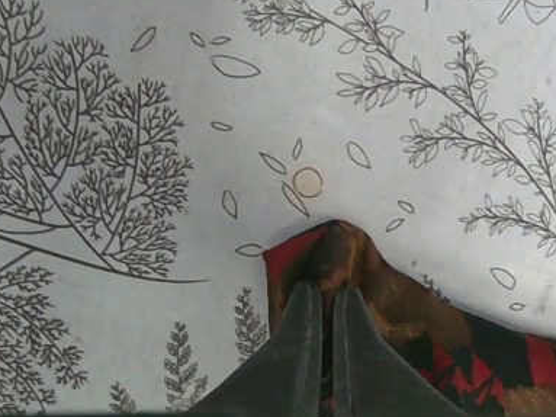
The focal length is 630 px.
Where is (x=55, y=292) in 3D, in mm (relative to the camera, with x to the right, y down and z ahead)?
(-51, 19, 149)

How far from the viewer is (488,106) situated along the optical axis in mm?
155

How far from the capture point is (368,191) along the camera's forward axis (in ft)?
0.505

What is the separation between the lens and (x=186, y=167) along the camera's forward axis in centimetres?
14.9

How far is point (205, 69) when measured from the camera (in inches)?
5.77

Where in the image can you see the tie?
(537,375)

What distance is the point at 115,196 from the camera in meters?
0.148

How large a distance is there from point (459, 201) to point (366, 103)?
0.035 m

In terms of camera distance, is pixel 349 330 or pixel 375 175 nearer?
pixel 349 330

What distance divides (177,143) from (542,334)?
0.357 feet

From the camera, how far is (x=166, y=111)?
14.7 centimetres

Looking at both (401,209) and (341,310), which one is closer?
(341,310)

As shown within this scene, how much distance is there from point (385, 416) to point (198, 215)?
85 millimetres

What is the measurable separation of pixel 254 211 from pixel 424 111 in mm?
49

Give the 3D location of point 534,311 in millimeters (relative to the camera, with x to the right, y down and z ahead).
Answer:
(70, 28, 163)

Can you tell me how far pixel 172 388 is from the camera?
0.509ft

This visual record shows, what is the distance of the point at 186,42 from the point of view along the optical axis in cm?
14.5
